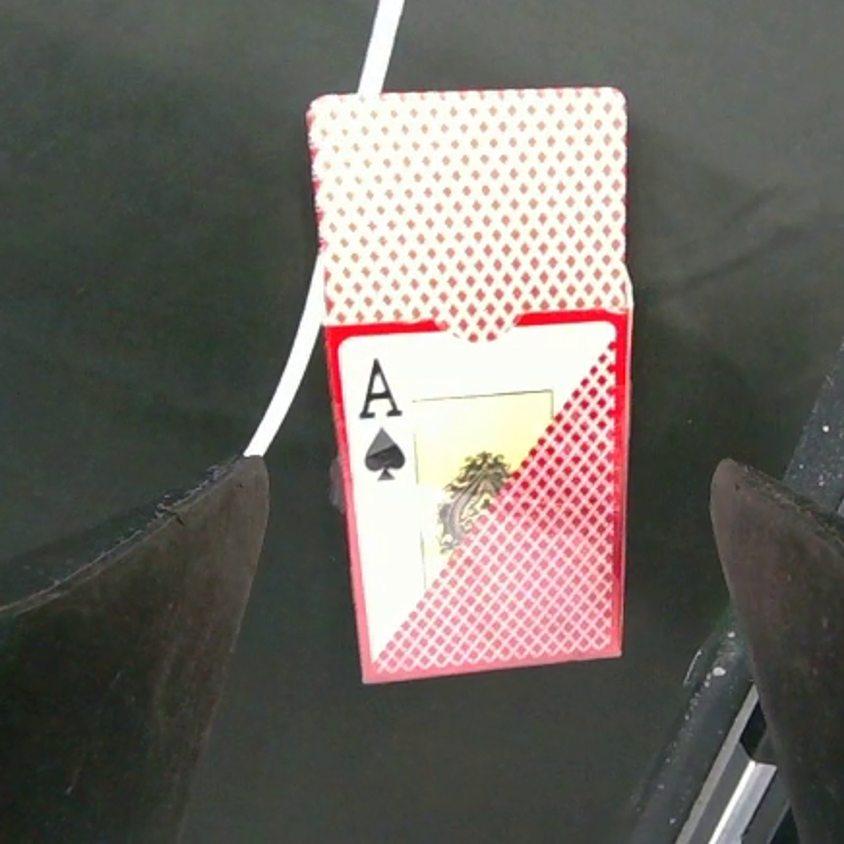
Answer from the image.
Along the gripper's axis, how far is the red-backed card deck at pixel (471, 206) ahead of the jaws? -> The red-backed card deck is 5 cm ahead.
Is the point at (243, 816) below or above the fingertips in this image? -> The point at (243, 816) appears below the fingertips in the image.
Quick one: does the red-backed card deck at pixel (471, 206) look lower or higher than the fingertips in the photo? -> The red-backed card deck at pixel (471, 206) is higher in the photo.
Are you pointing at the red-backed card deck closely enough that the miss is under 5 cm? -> Yep.
